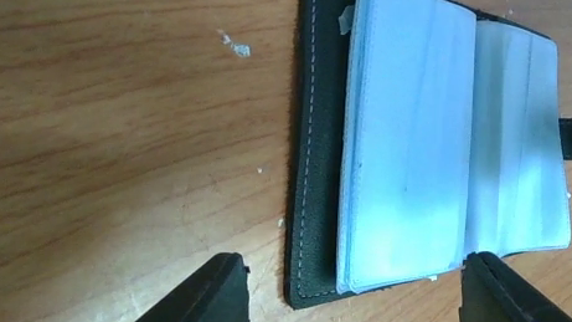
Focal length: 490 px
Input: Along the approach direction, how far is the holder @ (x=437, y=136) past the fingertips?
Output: 7.7 cm.
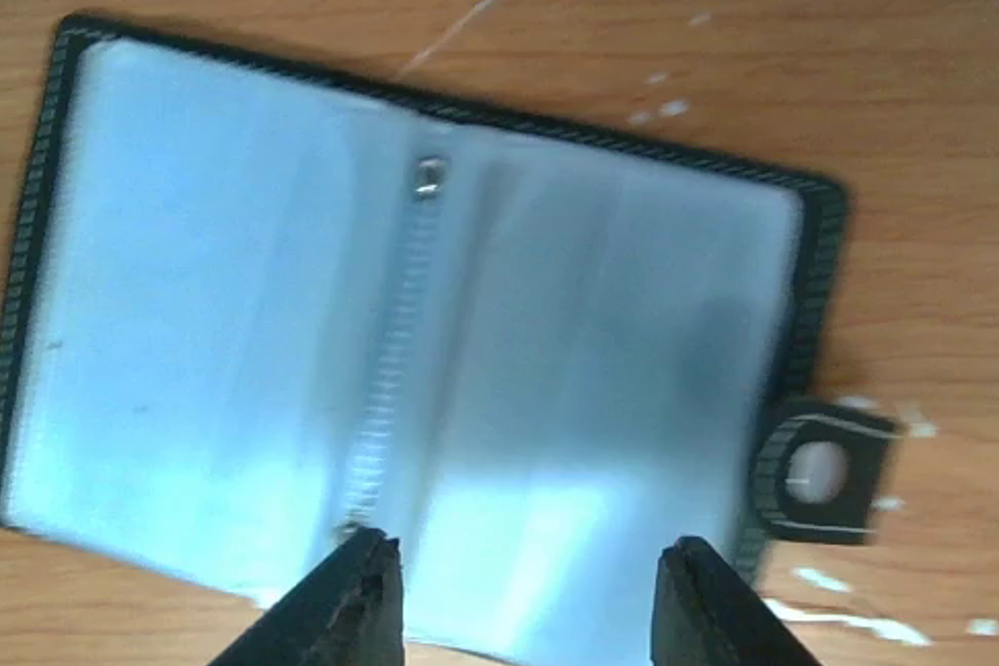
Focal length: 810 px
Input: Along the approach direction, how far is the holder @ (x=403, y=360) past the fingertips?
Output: 5.6 cm.
